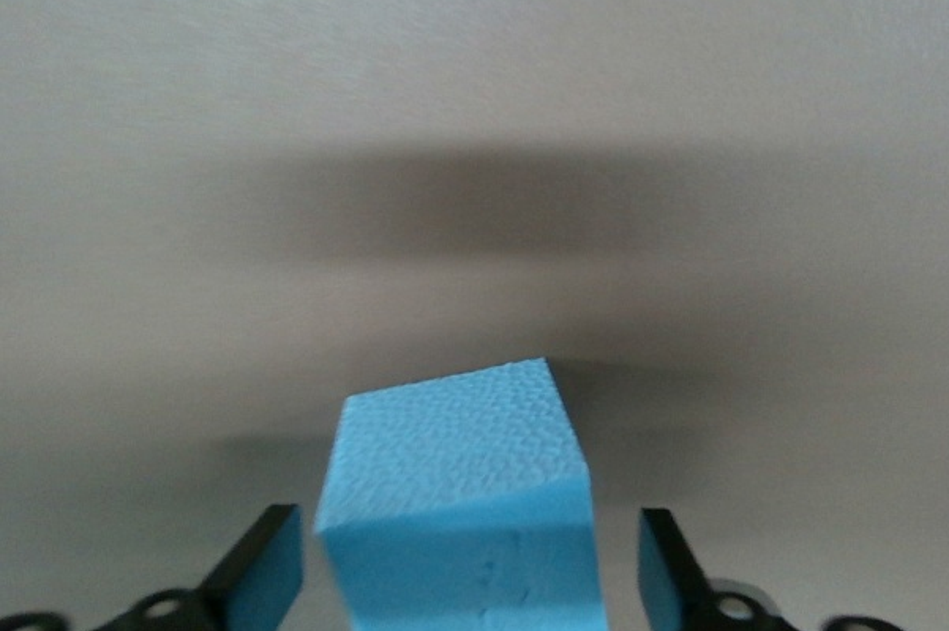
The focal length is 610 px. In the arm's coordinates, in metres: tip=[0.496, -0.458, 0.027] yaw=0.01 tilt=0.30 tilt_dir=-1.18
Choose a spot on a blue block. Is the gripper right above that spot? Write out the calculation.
Blue block: pixel (466, 515)
Where the gripper would land: (471, 523)
Gap right in the image ≈ -0.002 m
Gap up in the image ≈ 0.028 m
Image right, in the arm's axes = (cos(yaw), sin(yaw)) = (cos(0.01), sin(0.01)) = (1.000, 0.010)
Image up, in the arm's axes = (-sin(yaw), cos(yaw)) = (-0.010, 1.000)
Move = gap right * image right + gap up * image up = -0.002 * (1.000, 0.010) + 0.028 * (-0.010, 1.000) = (-0.002, 0.028) m
Target = tip + move = (0.496, -0.458) + (-0.002, 0.028) = (0.494, -0.430) m
Distance to move = sqrt((-0.002)^2 + 0.028^2) = 0.028 m
Lined up (within 0.02 m)? 0.028 >= 0.02, so no
